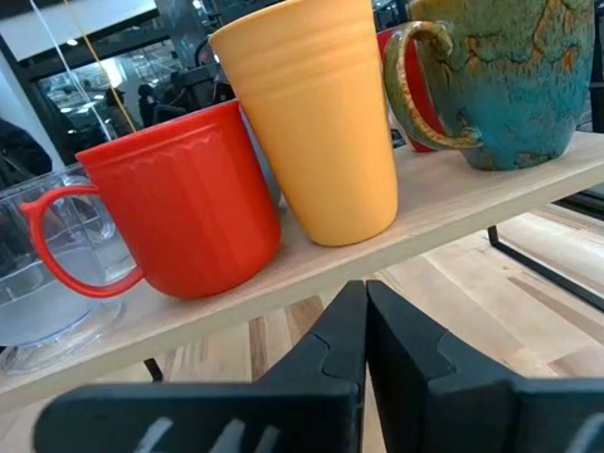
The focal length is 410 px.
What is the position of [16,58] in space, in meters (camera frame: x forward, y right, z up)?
(3.696, -2.478, 1.466)

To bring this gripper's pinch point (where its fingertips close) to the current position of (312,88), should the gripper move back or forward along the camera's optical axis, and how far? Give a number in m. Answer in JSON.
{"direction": "forward", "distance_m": 0.066}

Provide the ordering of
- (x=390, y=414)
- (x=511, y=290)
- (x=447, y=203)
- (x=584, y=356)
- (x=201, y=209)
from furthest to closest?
(x=511, y=290)
(x=584, y=356)
(x=447, y=203)
(x=201, y=209)
(x=390, y=414)

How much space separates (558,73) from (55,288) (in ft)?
0.94

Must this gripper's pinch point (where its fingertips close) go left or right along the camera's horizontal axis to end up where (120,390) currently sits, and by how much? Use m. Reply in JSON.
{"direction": "left", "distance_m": 0.034}

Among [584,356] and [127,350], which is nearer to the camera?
[127,350]

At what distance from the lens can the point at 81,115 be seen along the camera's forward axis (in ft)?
12.55

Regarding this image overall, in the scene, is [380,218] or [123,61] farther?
[123,61]

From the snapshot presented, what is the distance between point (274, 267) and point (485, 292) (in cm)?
24.5

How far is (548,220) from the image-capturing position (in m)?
0.46

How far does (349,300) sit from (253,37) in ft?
0.41

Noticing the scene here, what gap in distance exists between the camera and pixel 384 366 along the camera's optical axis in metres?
0.08

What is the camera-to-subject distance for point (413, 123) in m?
0.21

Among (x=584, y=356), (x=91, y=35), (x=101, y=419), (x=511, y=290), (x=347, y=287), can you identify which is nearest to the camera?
(x=101, y=419)

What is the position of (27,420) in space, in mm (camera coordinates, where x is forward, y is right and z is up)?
(434, -281, -200)

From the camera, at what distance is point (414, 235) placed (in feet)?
0.70

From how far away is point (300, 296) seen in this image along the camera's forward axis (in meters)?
0.21

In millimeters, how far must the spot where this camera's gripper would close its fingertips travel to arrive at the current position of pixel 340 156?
97

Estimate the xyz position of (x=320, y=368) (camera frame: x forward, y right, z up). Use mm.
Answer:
(61, 3, -21)

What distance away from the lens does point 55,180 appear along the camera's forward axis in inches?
8.50

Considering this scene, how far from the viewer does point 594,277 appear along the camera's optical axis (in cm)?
34.5

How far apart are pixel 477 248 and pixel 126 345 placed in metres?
0.38

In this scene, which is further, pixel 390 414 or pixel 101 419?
pixel 390 414

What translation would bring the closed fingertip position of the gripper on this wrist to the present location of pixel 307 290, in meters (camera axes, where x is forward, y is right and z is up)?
(0.105, -0.015, -0.015)

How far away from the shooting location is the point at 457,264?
43.5cm

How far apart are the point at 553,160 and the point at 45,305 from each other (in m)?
0.30

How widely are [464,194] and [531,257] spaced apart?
22.7cm
